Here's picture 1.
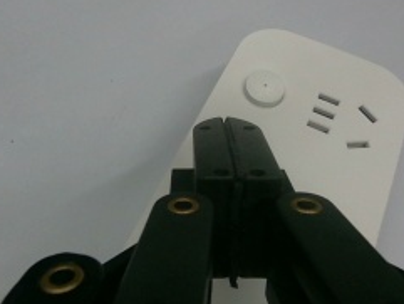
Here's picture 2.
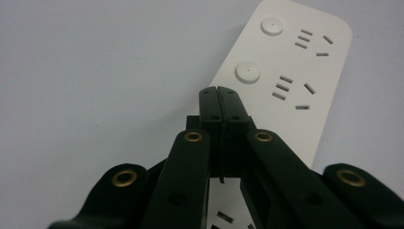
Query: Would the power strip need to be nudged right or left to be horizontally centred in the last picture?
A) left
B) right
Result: A
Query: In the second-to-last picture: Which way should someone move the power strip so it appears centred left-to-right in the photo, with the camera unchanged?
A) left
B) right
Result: A
